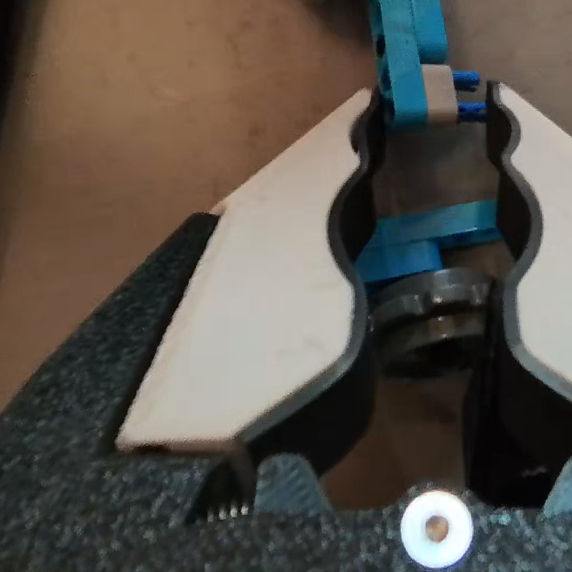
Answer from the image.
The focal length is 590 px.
- Hey, which is nearer the camera, point (359, 488) or point (265, 379)?
- Point (265, 379).
- camera to point (294, 339) distance pls
- 3in.
- Find which of point (183, 305) and point (285, 142) lies farther from the camera.
- Point (285, 142).
- So how far is point (285, 142) from point (301, 269)?
- 3in.
- Camera-to-point (350, 272) range?
- 3in.
- Quick one: depth of point (301, 269)?
- 3in.
